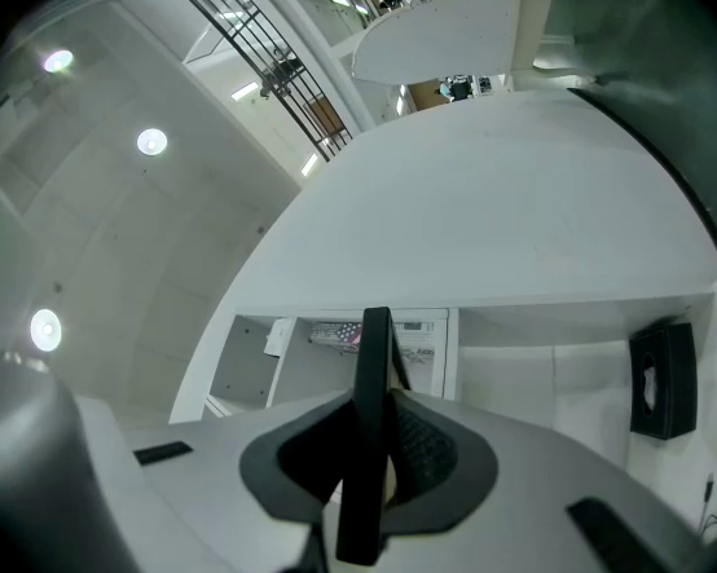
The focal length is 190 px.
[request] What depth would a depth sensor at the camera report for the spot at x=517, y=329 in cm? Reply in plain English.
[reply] 27.3 centimetres or so.
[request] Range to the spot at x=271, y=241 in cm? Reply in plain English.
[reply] Approximately 135.3 centimetres.
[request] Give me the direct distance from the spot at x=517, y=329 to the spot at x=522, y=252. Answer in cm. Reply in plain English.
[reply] Estimated: 30.0 centimetres.
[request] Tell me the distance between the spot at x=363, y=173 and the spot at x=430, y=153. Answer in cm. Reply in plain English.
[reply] About 41.7 centimetres, straight-line.
